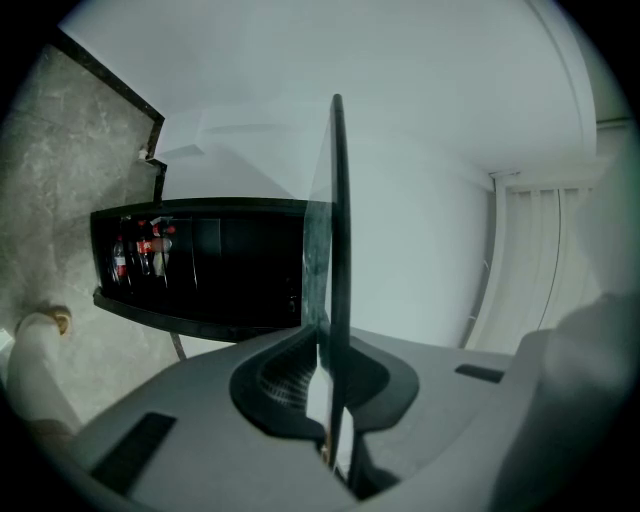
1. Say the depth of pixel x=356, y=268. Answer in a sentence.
Relative to the camera, pixel x=356, y=268 sits at a depth of 85.7 cm.
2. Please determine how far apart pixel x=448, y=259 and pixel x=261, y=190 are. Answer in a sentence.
The Euclidean distance from pixel x=448, y=259 to pixel x=261, y=190 measures 137.8 cm.
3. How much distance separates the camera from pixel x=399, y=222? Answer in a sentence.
The estimated depth of pixel x=399, y=222 from the camera is 84.7 cm.
